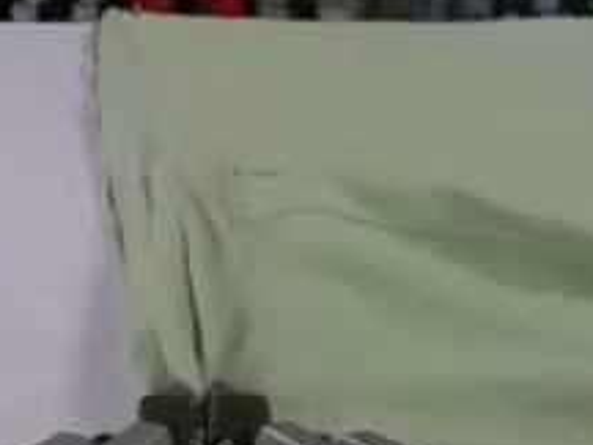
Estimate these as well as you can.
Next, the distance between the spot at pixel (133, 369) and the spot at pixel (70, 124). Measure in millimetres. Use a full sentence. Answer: The estimated distance from the spot at pixel (70, 124) to the spot at pixel (133, 369) is 138 millimetres.
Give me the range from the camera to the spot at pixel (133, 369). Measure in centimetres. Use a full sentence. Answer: From the lens, the spot at pixel (133, 369) is about 25.8 centimetres away.
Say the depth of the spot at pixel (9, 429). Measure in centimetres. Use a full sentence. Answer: From where the picture was taken, the spot at pixel (9, 429) is about 22.6 centimetres away.
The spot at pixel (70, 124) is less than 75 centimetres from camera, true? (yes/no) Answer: yes
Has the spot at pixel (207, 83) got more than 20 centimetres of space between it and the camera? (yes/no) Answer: yes
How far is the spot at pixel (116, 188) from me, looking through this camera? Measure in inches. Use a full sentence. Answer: The spot at pixel (116, 188) appears at a camera distance of 12.5 inches.
